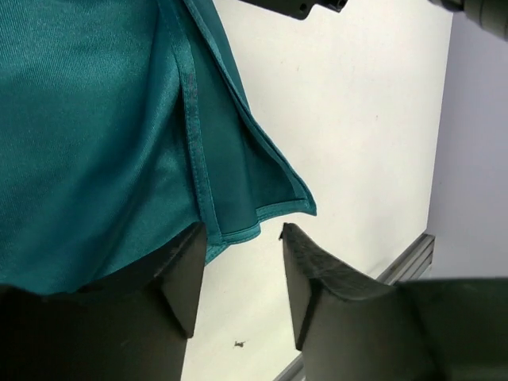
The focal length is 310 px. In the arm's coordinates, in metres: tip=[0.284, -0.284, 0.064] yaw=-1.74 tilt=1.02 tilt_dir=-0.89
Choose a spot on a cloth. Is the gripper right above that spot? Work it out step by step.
Cloth: at (132, 142)
Where the gripper would land: (181, 210)
Gap right in the image ~ -0.026 m
Gap up in the image ~ 0.041 m
Image right, in the arm's axes = (cos(yaw), sin(yaw)) = (cos(-1.74), sin(-1.74)) = (-0.168, -0.986)
Image up, in the arm's axes = (-sin(yaw), cos(yaw)) = (0.986, -0.168)
Move = gap right * image right + gap up * image up = -0.026 * (-0.168, -0.986) + 0.041 * (0.986, -0.168) = (0.045, 0.019) m
Goal = tip + move = (0.284, -0.284) + (0.045, 0.019) = (0.329, -0.265) m
Length of the move = sqrt(0.045**2 + 0.019**2) = 0.049 m
Lined up (within 0.02 m)? 0.049 >= 0.02, so no
